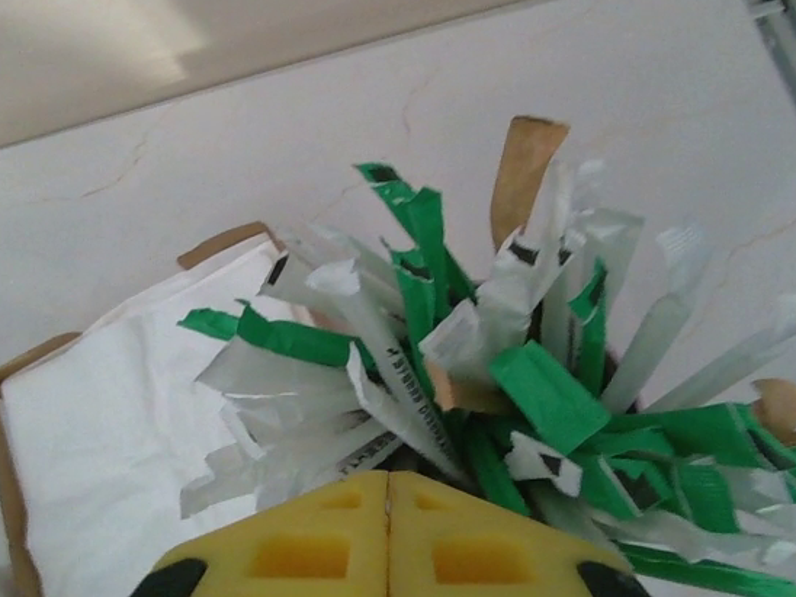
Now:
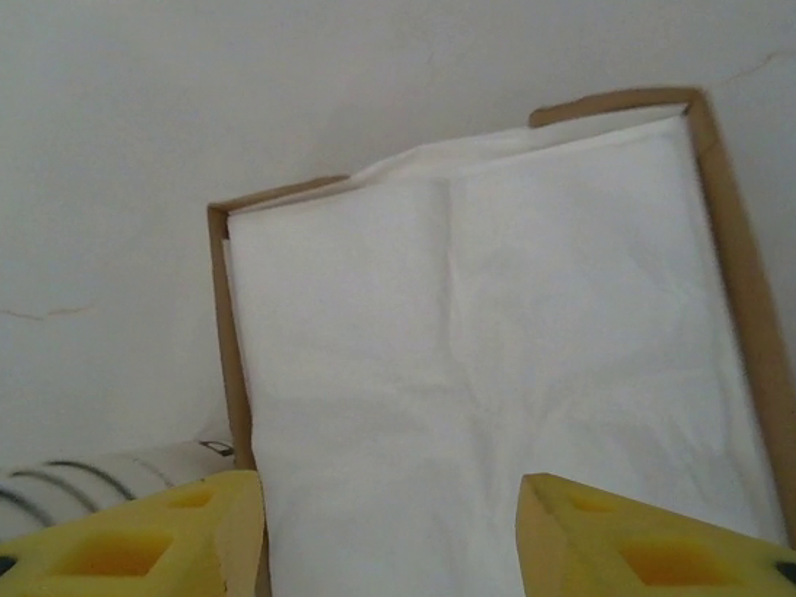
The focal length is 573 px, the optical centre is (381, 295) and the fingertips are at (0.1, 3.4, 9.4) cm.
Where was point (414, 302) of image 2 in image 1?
[129, 402]
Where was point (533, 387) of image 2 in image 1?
[208, 432]
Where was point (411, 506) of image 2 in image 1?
[144, 549]
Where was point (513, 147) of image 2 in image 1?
[182, 285]
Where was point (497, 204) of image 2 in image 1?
[174, 322]
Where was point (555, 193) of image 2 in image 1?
[208, 305]
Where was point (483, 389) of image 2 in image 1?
[180, 446]
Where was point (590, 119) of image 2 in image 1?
[220, 254]
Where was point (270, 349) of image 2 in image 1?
[36, 467]
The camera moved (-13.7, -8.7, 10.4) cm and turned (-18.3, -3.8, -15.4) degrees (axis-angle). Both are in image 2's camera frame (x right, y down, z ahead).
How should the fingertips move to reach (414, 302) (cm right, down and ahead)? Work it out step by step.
Same point in image 1: (129, 402)
Lens distortion: small
Without the rotation = (129, 402) rotated by (18.3, 3.8, 15.4) degrees = (176, 154)
Disparity in x = 176 - 414 = -238 px
Pixels from centre = 176 - 381 = -205 px
Depth = (focal length * move right - pixels from centre * move ahead) / disparity = (573 * (-13.7) - (-205) * 10.4) / (-238) = (-7850.1 - (-2132)) / (-238) = -5718.1 / (-238) = 24.0 cm
Right of the camera = (x - centre x) * depth / focal length = (414 - 381) * 24.0 / 573 = 1.4 cm
Down from the camera = (y - centre y) * depth / focal length = (302 - 295) * 24.0 / 573 = 0.3 cm
Offset = (right, down, depth) - fingertips = (1.4, 0.3, 24.0) - (0.1, 3.4, 9.4) = (1.3, -3.1, 14.6) cm
If I closed now, would that point be between the fingertips? no
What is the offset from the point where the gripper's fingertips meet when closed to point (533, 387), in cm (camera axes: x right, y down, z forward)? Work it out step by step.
Same point in image 1: (208, 432)
Lens distortion: small
Without the rotation = (208, 432) rotated by (18.3, 3.8, 15.4) degrees = (245, 204)
Disparity in x = 245 - 533 = -288 px
Pixels from centre = 245 - 381 = -136 px
Depth = (focal length * move right - pixels from centre * move ahead) / disparity = (573 * (-13.7) - (-136) * 10.4) / (-288) = (-7850.1 - (-1414.4)) / (-288) = -6435.7 / (-288) = 22.3 cm
Right of the camera = (x - centre x) * depth / focal length = (533 - 381) * 22.3 / 573 = 5.9 cm
Down from the camera = (y - centre y) * depth / focal length = (387 - 295) * 22.3 / 573 = 3.6 cm
Offset = (right, down, depth) - fingertips = (5.9, 3.6, 22.3) - (0.1, 3.4, 9.4) = (5.8, 0.2, 12.9) cm
If I closed now, would that point be between the fingertips? no
